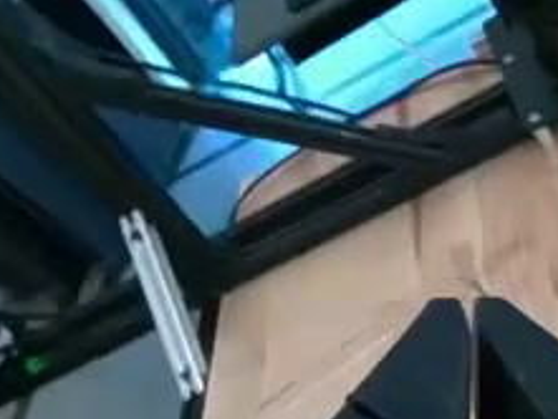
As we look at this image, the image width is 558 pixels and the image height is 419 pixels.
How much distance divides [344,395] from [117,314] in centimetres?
30.9

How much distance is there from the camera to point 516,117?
24.74 inches

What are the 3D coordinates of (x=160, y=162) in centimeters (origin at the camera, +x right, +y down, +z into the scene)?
(-9.7, -4.0, 70.9)

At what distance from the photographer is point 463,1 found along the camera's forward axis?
3.102ft

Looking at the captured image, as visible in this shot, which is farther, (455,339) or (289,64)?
(289,64)

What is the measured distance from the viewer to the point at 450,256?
0.582 meters

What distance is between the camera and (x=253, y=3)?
114.0cm

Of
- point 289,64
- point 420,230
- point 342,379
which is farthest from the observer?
point 289,64

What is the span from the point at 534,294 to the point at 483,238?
81mm

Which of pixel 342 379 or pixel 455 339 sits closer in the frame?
pixel 455 339

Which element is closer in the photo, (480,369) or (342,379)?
(480,369)

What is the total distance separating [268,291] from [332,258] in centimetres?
6.2

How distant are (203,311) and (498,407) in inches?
25.68

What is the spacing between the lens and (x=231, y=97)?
0.672 metres

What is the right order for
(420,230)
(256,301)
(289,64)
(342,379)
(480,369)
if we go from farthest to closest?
(289,64) > (256,301) > (420,230) > (342,379) > (480,369)

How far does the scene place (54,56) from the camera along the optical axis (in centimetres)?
62.0

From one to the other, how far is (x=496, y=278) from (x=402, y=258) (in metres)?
0.095

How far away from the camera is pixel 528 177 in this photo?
0.594 meters

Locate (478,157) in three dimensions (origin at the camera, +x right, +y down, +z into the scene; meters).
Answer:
(0.161, -0.042, 0.646)

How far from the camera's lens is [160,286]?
684 mm

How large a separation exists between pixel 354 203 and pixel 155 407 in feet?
0.751

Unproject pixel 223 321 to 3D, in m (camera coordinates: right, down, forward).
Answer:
(-0.044, 0.094, 0.703)

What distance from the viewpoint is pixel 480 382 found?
0.087 m
